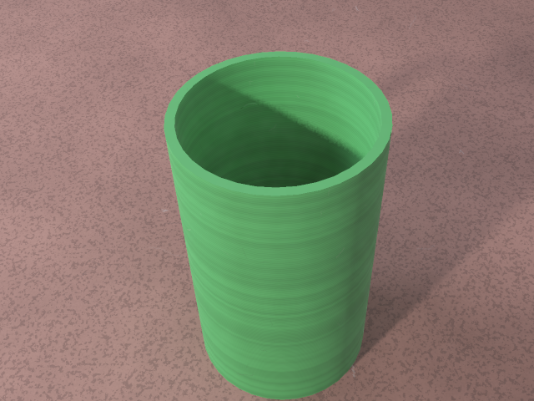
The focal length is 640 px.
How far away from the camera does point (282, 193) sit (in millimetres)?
162

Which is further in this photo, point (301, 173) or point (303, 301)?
point (301, 173)

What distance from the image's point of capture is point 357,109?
0.20 meters

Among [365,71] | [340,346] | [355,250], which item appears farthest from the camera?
[365,71]

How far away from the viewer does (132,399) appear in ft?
0.79

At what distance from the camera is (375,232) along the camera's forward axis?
202 millimetres

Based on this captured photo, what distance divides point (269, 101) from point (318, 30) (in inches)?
8.54

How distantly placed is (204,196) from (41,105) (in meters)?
0.23

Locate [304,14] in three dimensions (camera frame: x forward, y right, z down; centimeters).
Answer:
(43.2, 2.5, -12.5)

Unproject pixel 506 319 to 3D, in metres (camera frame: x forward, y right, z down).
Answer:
(0.261, 0.097, 0.048)

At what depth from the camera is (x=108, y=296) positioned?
275 millimetres

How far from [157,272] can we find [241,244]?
0.12m

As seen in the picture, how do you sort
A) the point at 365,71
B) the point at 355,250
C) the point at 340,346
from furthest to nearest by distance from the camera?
1. the point at 365,71
2. the point at 340,346
3. the point at 355,250

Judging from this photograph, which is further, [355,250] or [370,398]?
[370,398]

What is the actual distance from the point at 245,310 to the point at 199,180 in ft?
0.17

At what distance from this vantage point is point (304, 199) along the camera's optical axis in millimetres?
164

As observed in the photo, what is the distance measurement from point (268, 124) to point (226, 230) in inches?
2.38

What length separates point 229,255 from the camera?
184 mm

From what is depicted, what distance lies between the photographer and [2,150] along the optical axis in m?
0.34

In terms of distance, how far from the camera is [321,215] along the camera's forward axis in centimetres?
17.0

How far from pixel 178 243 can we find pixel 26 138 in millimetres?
120

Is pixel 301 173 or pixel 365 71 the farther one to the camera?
pixel 365 71

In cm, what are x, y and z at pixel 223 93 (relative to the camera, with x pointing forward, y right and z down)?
(20.8, -1.4, -3.5)
